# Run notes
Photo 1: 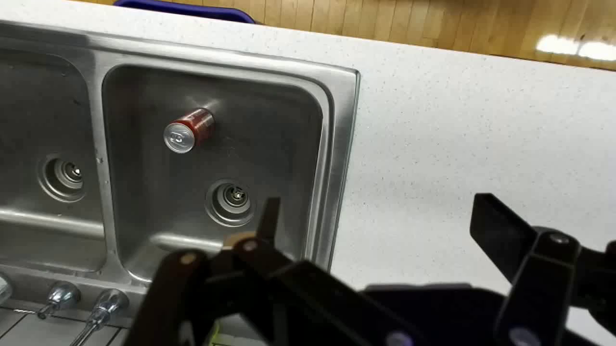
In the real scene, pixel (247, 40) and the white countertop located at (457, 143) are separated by 350 mm, point to point.
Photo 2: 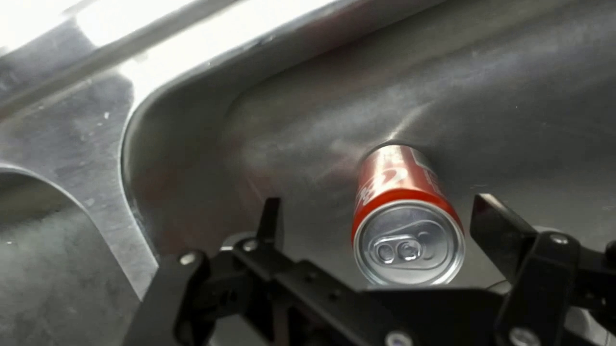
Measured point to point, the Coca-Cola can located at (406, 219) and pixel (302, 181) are 123 mm apart.
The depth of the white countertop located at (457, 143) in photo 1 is 536 mm.
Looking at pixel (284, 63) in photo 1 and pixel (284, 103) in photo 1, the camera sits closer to pixel (284, 63) in photo 1.
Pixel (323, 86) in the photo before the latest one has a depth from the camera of 524 mm.
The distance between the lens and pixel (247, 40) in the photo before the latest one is 510 mm.
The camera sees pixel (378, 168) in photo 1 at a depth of 562 mm.
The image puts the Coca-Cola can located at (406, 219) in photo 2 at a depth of 173 mm.
